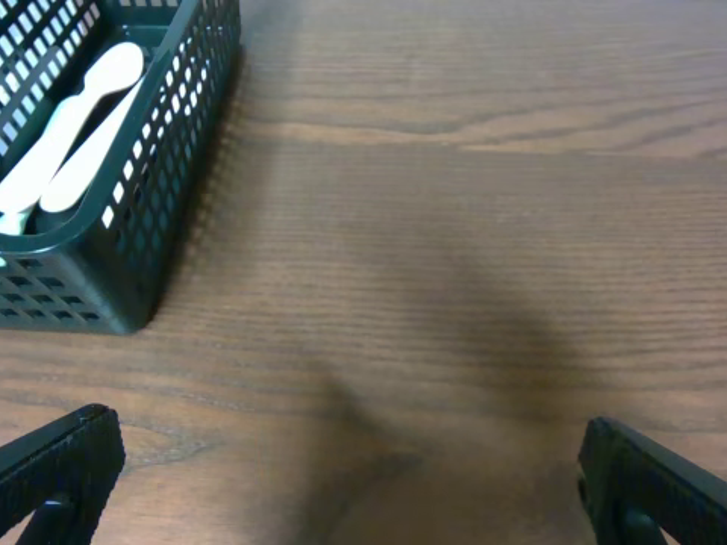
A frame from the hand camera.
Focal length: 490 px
(1) What is the projected distance from the fingertips to the white handle at pixel (67, 188) along the approach direction in centimetres? Reply in plain English.
Solution: 19.7 centimetres ahead.
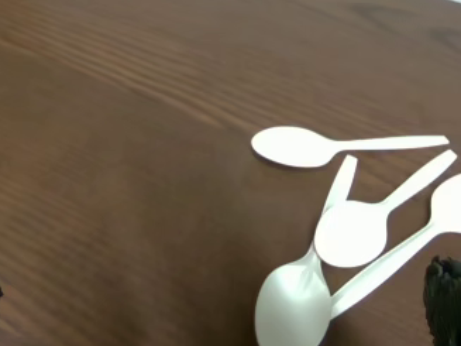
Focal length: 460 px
(2) What is the projected distance from the fingertips to the white handle at pixel (386, 264) along the approach direction in centimetres? Reply in plain English.
Solution: 13.1 centimetres ahead.
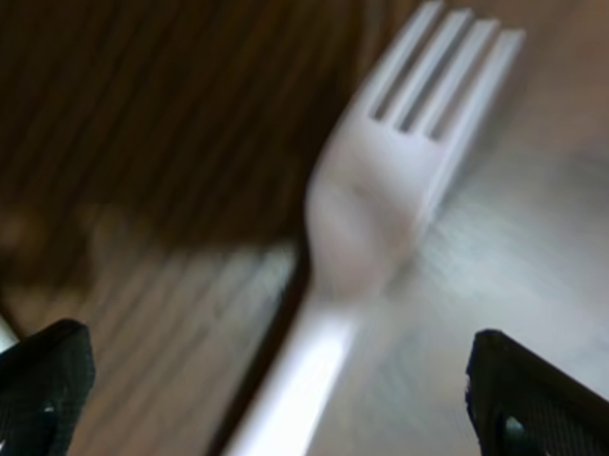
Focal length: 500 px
(3) What is the projected distance from the fingertips to the white handle at pixel (276, 430) along the approach direction in centimetres? Reply in plain English.
Solution: 1.8 centimetres ahead.
